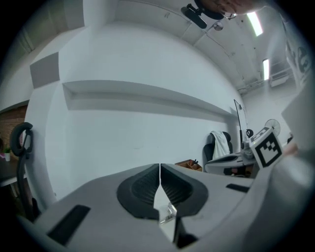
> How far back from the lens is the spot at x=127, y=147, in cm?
52.1 centimeters
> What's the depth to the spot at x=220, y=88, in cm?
104.7 centimeters
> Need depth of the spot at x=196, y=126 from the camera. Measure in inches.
32.8 inches
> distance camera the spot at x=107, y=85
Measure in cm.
42.9 centimeters
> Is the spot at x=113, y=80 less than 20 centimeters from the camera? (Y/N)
N
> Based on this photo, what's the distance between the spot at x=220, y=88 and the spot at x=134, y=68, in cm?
148.0 centimeters
